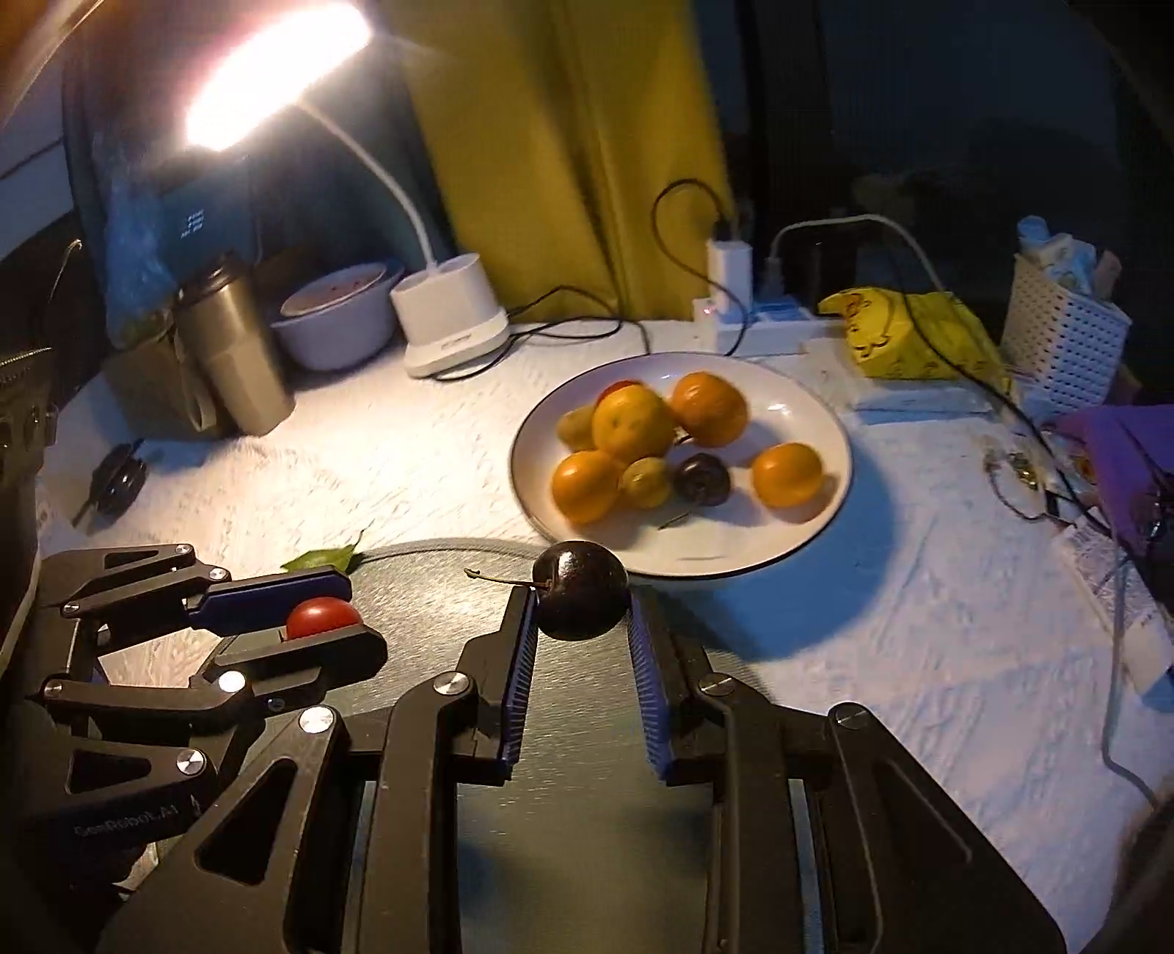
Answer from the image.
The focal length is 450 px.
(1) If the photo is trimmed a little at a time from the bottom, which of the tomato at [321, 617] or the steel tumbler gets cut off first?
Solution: the tomato
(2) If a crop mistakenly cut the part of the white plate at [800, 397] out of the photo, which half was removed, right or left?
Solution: right
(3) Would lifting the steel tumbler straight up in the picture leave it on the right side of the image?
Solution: no
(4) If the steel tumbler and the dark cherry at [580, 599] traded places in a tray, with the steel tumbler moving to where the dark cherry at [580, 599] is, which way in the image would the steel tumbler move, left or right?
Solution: right
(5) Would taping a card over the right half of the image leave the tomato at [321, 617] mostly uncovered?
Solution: yes
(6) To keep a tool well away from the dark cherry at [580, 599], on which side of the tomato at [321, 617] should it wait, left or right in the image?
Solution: left
